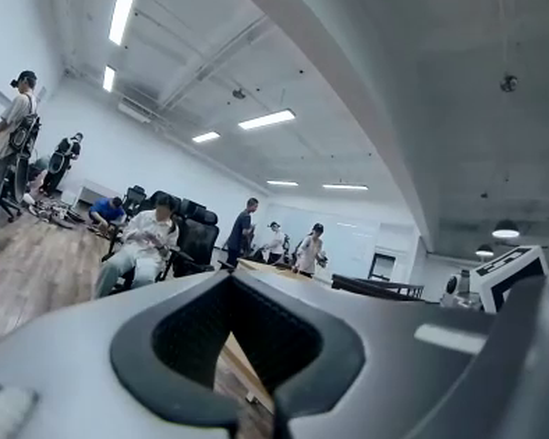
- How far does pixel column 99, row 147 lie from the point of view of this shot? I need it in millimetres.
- 3725 mm
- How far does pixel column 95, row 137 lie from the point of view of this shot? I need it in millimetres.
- 3595 mm
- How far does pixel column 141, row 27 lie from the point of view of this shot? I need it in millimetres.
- 1889 mm
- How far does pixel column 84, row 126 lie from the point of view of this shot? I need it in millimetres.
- 3334 mm
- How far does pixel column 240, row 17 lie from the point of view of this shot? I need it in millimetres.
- 1785 mm
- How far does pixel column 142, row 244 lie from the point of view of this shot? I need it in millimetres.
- 1631 mm
